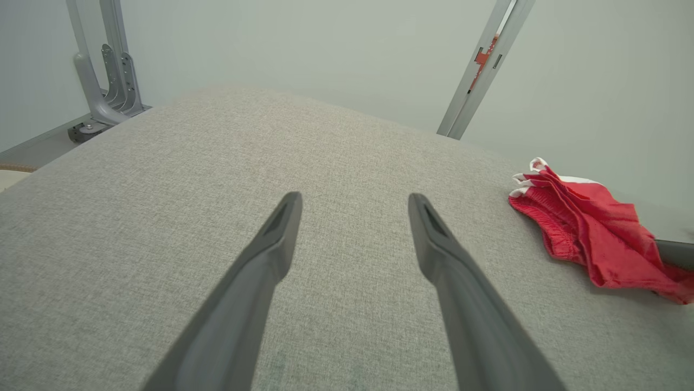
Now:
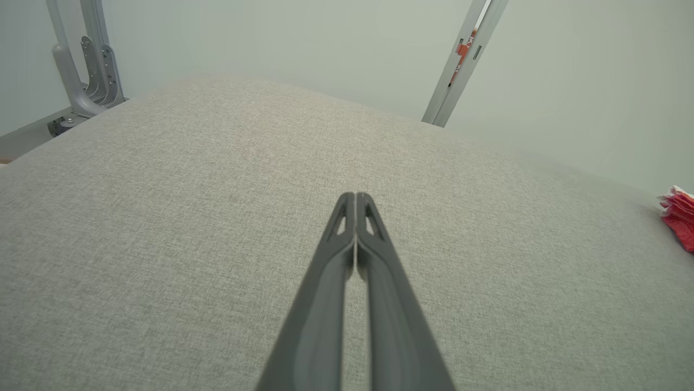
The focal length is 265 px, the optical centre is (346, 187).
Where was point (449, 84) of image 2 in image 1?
[468, 91]
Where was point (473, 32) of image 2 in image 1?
[494, 39]
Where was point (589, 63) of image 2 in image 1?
[617, 73]
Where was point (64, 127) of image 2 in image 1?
[83, 133]
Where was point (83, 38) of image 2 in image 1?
[104, 46]
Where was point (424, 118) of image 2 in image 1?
[441, 127]
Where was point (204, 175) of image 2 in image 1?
[211, 198]
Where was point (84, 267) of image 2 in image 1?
[83, 303]
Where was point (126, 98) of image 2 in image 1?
[144, 104]
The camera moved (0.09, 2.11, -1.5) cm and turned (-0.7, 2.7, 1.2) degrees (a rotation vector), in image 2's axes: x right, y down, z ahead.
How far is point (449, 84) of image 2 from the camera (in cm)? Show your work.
Same point in image 1: (468, 91)
Lens distortion: small
Without the rotation = (468, 91) rotated by (0.7, -2.7, -1.2) degrees = (452, 87)
Disparity in x = 452 − 449 = 3 px, too small to triangulate
Depth by eye ≈ 74.4 cm
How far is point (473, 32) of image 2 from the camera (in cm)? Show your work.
Same point in image 1: (494, 39)
Lens distortion: small
Without the rotation = (494, 39) rotated by (0.7, -2.7, -1.2) degrees = (476, 36)
Disparity in y = 36 − 32 = 4 px, too small to triangulate
Depth by eye ≈ 66.8 cm
